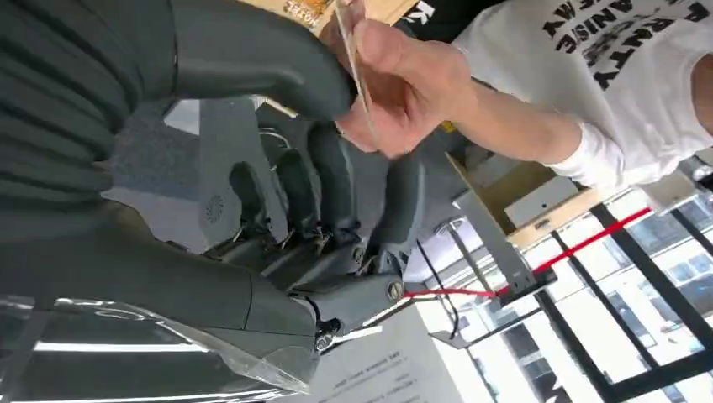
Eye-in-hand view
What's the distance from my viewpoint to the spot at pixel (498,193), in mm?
2412 millimeters
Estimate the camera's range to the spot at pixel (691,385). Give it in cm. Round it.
339 centimeters
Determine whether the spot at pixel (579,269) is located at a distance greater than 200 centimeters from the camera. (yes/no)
yes
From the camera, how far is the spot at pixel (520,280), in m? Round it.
2.90 meters
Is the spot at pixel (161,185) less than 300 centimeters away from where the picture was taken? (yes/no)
yes
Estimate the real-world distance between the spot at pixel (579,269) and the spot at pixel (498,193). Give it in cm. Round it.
237 centimeters
